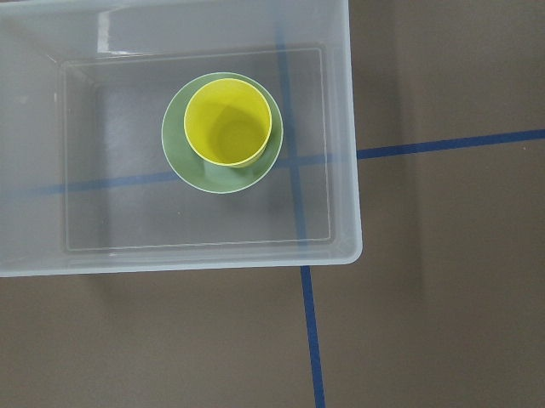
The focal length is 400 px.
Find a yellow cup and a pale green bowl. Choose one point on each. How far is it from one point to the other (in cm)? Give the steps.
Yellow cup: at (228, 121), depth ≈ 41.6 cm
Pale green bowl: at (223, 178), depth ≈ 40.4 cm
Gap in the image plane ≈ 6.1 cm
Depth gap = 41.6 - 40.4 = 1.2 cm
Distance = sqrt(gap in the image plane^2 + depth gap^2) = sqrt(6.1^2 + 1.2^2) = 6.2 cm
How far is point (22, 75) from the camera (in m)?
0.38
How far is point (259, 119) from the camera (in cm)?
40.1
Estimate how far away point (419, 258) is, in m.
0.41
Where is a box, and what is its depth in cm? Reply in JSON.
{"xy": [351, 170], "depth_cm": 32.5}
